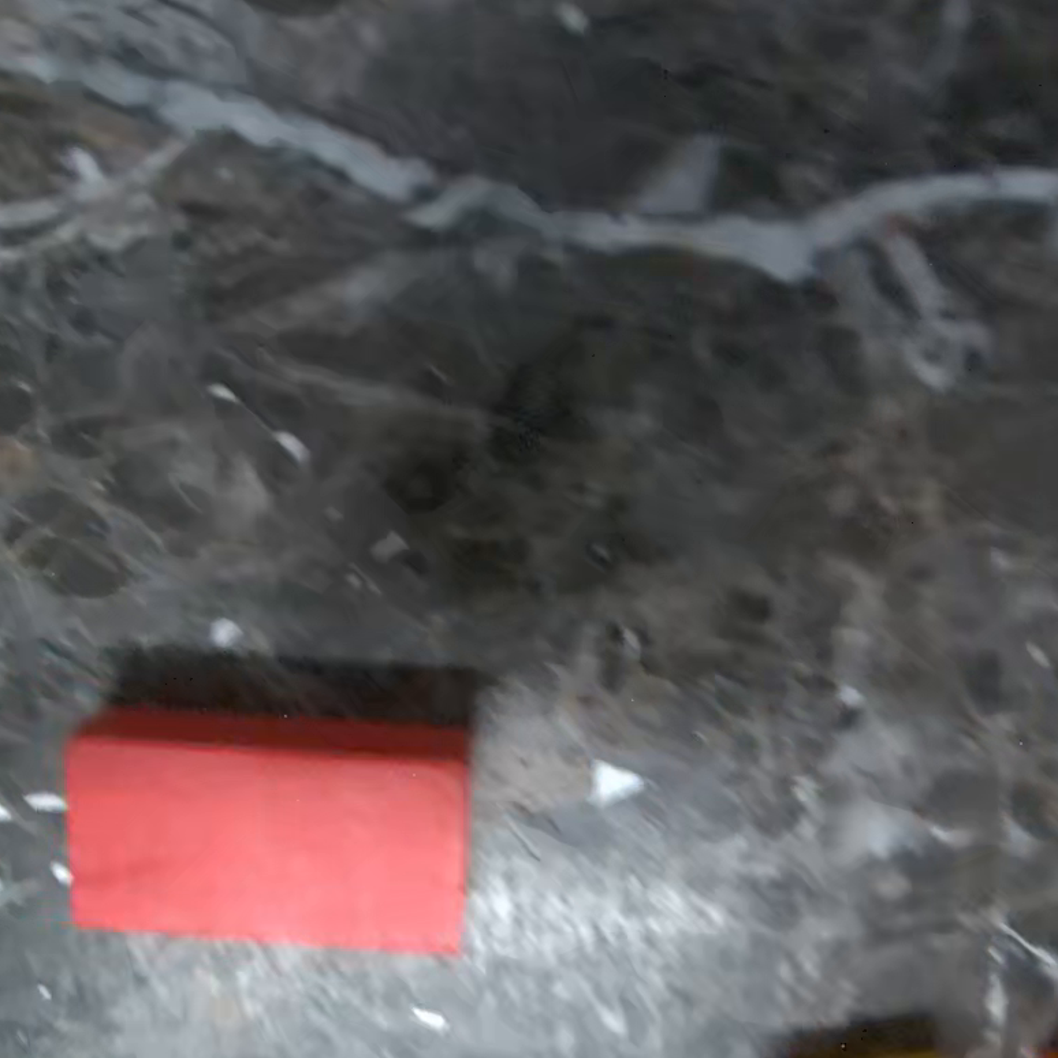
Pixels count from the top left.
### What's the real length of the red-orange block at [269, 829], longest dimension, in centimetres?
6.0 centimeters.

